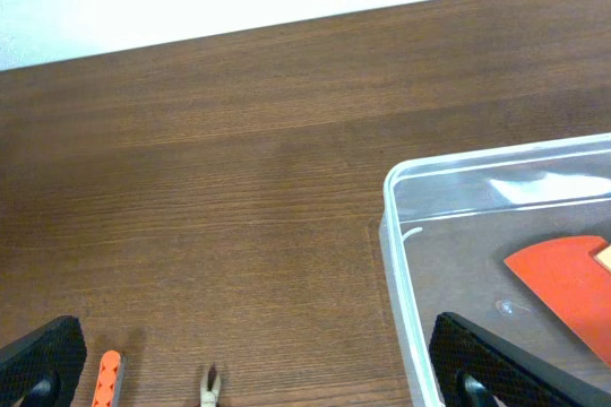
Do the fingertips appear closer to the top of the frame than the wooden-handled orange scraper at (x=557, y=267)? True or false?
False.
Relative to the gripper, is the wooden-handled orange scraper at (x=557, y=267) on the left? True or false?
False.
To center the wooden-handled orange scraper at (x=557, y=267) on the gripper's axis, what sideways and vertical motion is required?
Right 23.8cm, down 10.1cm.
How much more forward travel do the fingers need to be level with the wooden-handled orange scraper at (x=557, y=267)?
About 16.9cm.
